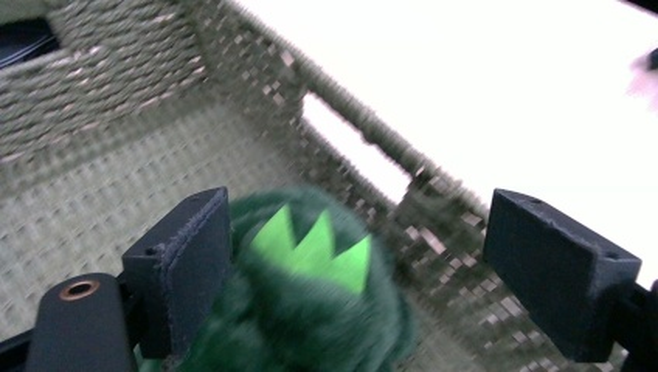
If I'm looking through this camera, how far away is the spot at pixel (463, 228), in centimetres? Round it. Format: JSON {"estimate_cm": 14}
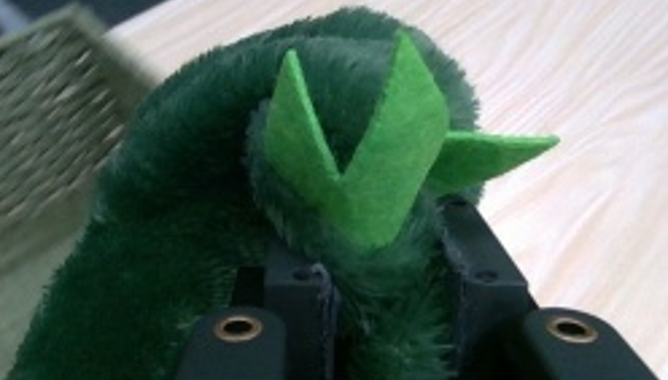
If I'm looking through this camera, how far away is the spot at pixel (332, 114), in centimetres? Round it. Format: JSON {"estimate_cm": 9}
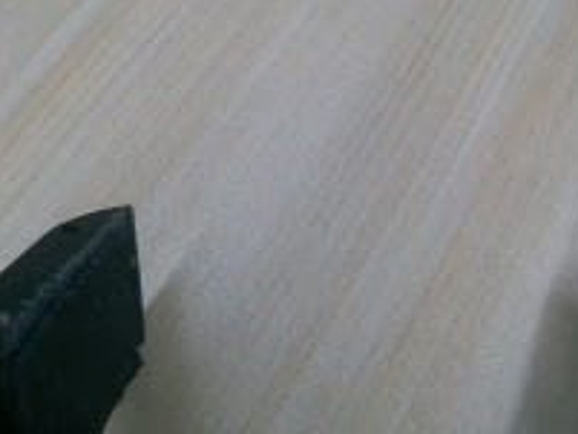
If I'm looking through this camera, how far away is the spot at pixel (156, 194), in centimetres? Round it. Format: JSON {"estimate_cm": 12}
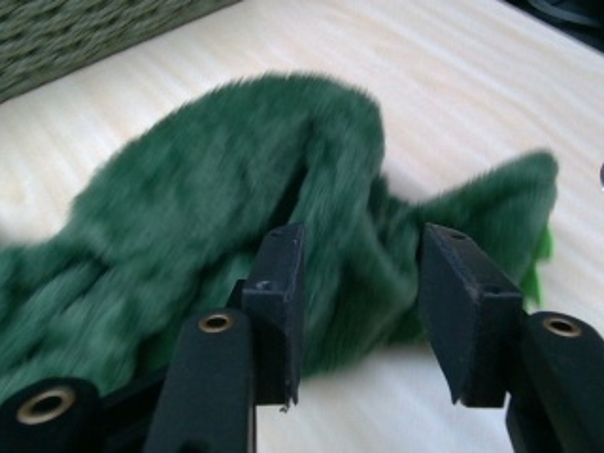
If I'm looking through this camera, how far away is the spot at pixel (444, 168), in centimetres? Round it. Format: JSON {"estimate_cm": 22}
